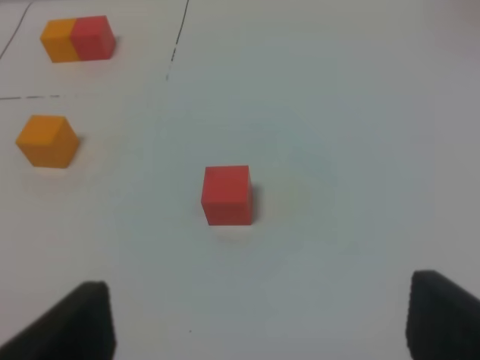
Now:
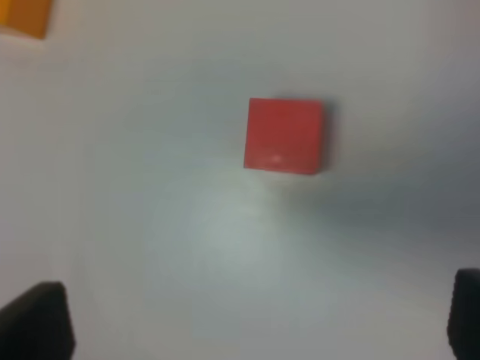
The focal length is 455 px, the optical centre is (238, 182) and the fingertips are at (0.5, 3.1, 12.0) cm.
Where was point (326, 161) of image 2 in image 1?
[255, 216]
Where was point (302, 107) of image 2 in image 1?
[237, 170]
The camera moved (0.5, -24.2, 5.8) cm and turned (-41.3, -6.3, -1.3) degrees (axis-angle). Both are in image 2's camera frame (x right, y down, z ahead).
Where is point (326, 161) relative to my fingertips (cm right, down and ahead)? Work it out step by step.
Match in image 1: (255, 216)
Lens distortion: small
Without the rotation = (255, 216) rotated by (41.3, 6.3, 1.3) degrees = (322, -162)
Disparity in y = -162 - 161 = -323 px
Pixels from centre = -162 - 182 = -344 px
Depth = (focal length * move down - pixels from centre * move ahead) / disparity = (455 * (-24.2) - (-344) * 5.8) / (-323) = (-11011 - (-1995.2)) / (-323) = -9015.8 / (-323) = 27.9 cm
Right of the camera = (x - centre x) * depth / focal length = (326 - 238) * 27.9 / 455 = 5.4 cm
Down from the camera = (y - centre y) * depth / focal length = (161 - 182) * 27.9 / 455 = -1.3 cm
From the fingertips = (right, down, depth) - fingertips = (5.4, -1.3, 27.9) - (0.5, 3.1, 12.0) = (4.9, -4.4, 15.9) cm
Between the fingers? no
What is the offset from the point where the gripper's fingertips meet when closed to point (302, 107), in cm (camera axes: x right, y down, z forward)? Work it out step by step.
Match in image 1: (237, 170)
Lens distortion: small
Without the rotation = (237, 170) rotated by (41.3, 6.3, 1.3) degrees = (304, -241)
Disparity in y = -241 - 107 = -348 px
Pixels from centre = -241 - 182 = -423 px
Depth = (focal length * move down - pixels from centre * move ahead) / disparity = (455 * (-24.2) - (-423) * 5.8) / (-348) = (-11011 - (-2453.4)) / (-348) = -8557.6 / (-348) = 24.6 cm
Right of the camera = (x - centre x) * depth / focal length = (302 - 238) * 24.6 / 455 = 3.5 cm
Down from the camera = (y - centre y) * depth / focal length = (107 - 182) * 24.6 / 455 = -4.1 cm
From the fingertips = (right, down, depth) - fingertips = (3.5, -4.1, 24.6) - (0.5, 3.1, 12.0) = (3.0, -7.2, 12.6) cm
Between the fingers? no
